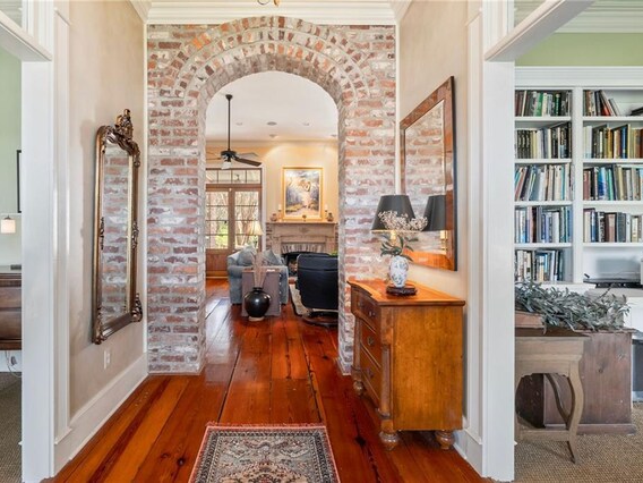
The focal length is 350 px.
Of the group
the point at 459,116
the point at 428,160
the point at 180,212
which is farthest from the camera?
the point at 180,212

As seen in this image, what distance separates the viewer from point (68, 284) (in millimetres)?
1904

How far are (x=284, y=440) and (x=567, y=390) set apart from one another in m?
1.78

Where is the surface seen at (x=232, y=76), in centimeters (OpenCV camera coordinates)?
(-85, -157, 330)

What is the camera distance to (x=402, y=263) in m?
2.27

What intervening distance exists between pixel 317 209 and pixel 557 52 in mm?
6439

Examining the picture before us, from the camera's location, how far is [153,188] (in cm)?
302

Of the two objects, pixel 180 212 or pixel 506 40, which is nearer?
pixel 506 40

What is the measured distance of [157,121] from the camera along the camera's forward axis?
9.93ft

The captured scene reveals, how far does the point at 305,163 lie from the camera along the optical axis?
30.2ft

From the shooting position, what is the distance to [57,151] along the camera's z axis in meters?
1.79

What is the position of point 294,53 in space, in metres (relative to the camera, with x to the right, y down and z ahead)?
(-0.24, -1.67, 3.10)

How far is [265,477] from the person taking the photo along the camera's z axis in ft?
5.83

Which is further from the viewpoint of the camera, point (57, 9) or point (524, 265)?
point (524, 265)

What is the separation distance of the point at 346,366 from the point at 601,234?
8.31 ft

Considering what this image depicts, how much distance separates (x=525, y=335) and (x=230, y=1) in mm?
3374

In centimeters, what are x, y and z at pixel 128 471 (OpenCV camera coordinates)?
(-101, 120, 179)

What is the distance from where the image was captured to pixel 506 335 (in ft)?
6.13

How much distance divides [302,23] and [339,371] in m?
3.11

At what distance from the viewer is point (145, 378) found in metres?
2.94

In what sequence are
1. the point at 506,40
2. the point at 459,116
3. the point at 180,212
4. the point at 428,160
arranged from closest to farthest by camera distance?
the point at 506,40 < the point at 459,116 < the point at 428,160 < the point at 180,212

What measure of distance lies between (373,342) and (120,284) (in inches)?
73.7

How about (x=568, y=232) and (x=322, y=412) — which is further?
(x=568, y=232)
